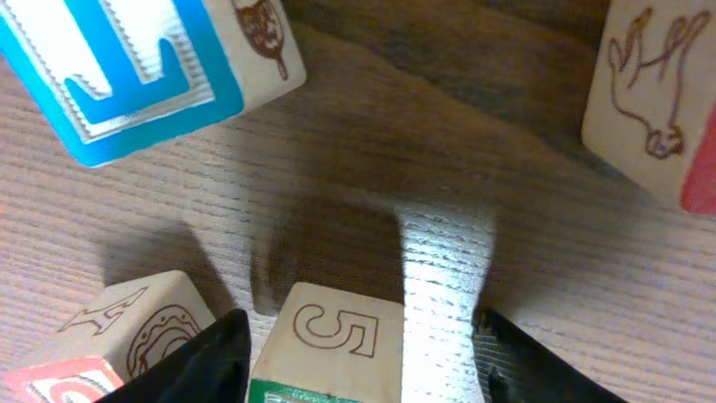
Estimate depth: the spot at 510,341.
A: 1.0 cm
B: 2.0 cm
C: 3.9 cm
D: 7.6 cm
Answer: D
Depth of the spot at 281,169 from the viewer?
A: 5.2 cm
B: 8.4 cm
C: 3.2 cm
D: 2.0 cm
Answer: B
Distance from the spot at 281,169 to the spot at 210,119?
A: 2.0 cm
B: 3.6 cm
C: 6.4 cm
Answer: B
